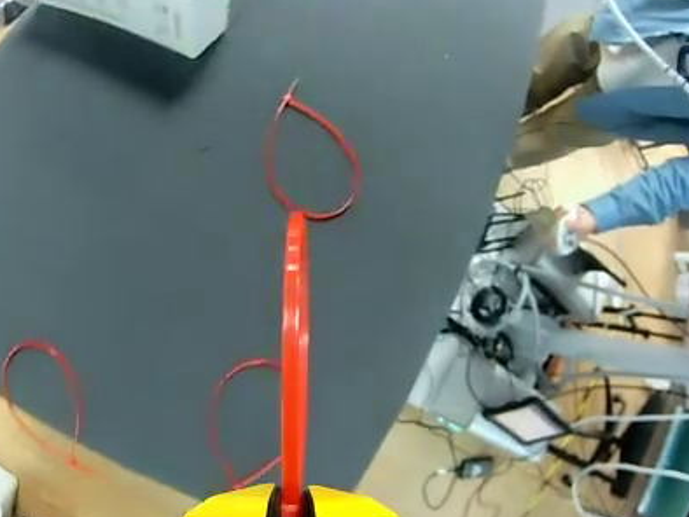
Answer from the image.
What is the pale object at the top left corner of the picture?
A white box
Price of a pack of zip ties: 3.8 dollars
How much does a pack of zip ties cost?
3.8 dollars
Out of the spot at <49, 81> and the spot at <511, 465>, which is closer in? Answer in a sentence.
In the depth comparison of the spot at <49, 81> and the spot at <511, 465>, the closer one is the spot at <49, 81>.
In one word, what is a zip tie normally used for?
Fastening
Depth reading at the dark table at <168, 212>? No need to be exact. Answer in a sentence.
The z-distance from the camera to the dark table at <168, 212> is 33 centimeters.
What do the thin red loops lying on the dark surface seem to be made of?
Plastic
